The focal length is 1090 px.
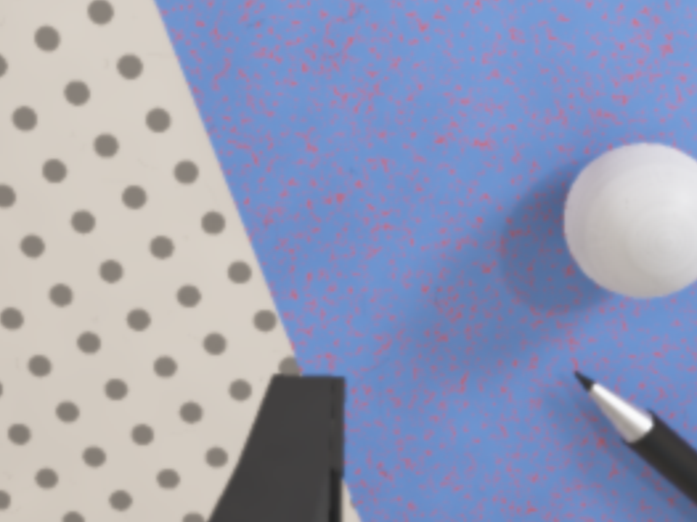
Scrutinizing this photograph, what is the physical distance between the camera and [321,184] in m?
0.42

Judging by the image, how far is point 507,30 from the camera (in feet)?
1.34

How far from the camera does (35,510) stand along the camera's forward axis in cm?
46.3

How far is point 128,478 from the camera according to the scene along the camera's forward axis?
460mm

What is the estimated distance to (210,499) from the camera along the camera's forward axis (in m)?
0.46

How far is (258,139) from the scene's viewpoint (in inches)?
16.42

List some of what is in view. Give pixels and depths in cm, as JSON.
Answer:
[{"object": "ball", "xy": [645, 221], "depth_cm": 37.5}, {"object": "marker", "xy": [690, 472], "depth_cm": 44.8}]
